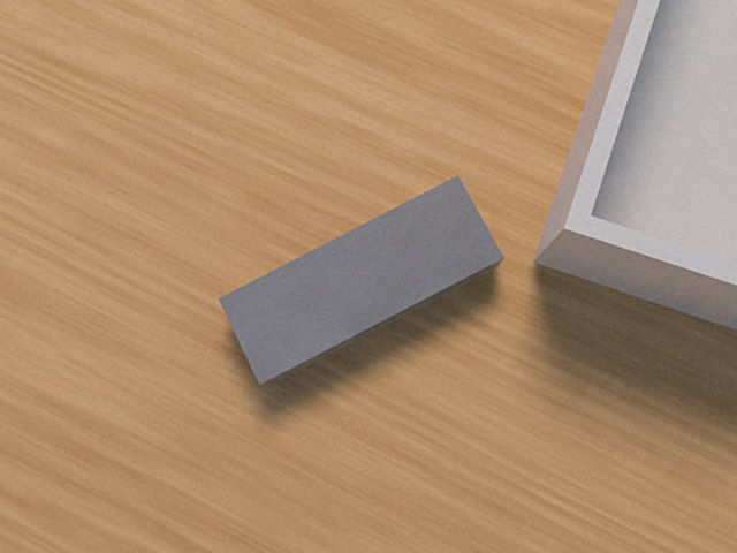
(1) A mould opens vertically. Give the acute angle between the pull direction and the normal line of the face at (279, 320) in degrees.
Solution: 0°.
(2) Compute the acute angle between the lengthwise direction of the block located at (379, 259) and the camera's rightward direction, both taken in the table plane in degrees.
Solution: 27°.
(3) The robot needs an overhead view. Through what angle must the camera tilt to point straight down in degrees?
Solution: 10°.
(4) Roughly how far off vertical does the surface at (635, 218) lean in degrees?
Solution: 90°.
